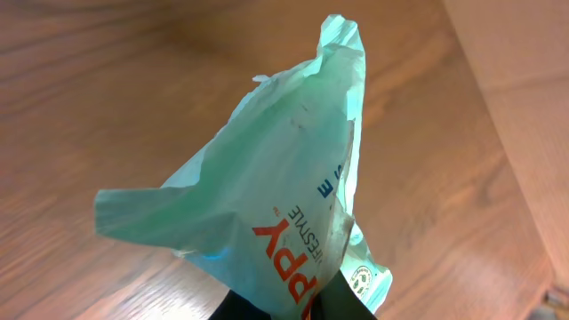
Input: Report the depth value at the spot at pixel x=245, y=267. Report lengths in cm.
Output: 6.7
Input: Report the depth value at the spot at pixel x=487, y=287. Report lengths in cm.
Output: 46.1
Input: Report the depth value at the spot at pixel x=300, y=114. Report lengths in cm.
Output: 8.4
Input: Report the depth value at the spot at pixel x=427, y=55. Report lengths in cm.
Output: 41.1
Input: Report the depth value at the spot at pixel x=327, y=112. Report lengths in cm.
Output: 8.7
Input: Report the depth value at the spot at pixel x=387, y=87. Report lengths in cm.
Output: 38.5
